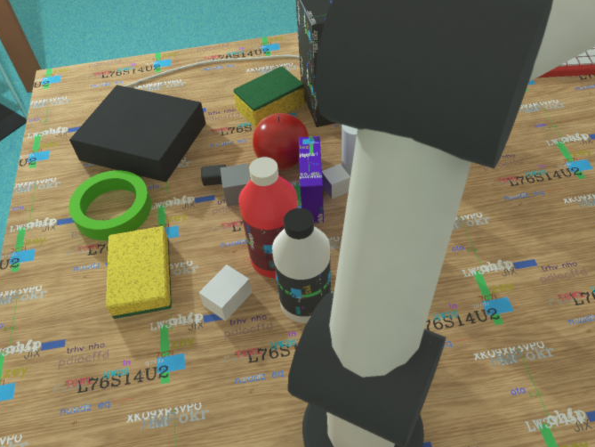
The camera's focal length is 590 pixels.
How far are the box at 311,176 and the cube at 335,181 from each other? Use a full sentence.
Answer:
Going straight from the box at 311,176 to the cube at 335,181 covers 6.3 centimetres.
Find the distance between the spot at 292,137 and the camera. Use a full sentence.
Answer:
The camera sees the spot at 292,137 at a depth of 79.1 centimetres.
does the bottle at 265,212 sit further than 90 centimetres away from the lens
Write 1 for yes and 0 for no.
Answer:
0
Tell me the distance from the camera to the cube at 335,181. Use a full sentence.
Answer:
In this image, the depth of the cube at 335,181 is roughly 78.5 centimetres.
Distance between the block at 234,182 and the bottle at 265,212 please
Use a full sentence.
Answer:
Going straight from the block at 234,182 to the bottle at 265,212 covers 15.8 centimetres.
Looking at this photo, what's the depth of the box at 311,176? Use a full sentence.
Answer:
The camera is separated from the box at 311,176 by 73.2 centimetres.
